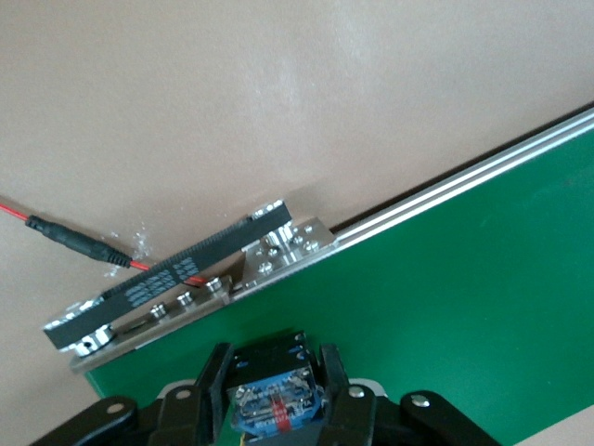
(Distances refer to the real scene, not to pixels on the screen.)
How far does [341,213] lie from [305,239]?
0.050 metres

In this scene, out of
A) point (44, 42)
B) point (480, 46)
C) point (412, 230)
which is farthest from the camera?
point (480, 46)

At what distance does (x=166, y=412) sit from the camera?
10.5 cm

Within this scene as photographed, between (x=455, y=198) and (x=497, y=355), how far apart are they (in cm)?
8.9

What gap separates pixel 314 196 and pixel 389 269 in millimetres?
77

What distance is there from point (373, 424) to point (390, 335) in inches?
3.11

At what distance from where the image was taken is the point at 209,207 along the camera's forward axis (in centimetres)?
21.9

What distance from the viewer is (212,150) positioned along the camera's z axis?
0.212 meters

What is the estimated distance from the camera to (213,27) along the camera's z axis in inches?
7.82

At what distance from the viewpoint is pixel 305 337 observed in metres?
0.164

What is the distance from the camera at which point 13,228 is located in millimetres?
206

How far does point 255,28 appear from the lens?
0.202 metres

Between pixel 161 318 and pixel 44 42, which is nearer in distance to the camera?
pixel 161 318

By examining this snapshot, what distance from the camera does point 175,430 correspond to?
9.1 centimetres

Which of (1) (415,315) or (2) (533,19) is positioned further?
(2) (533,19)

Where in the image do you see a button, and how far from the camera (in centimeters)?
(278, 401), 13.2 centimeters

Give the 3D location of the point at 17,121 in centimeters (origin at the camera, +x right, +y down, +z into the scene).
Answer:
(-15.5, -5.8, 19.5)

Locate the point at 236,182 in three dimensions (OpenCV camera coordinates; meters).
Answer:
(-0.039, -0.027, 0.218)
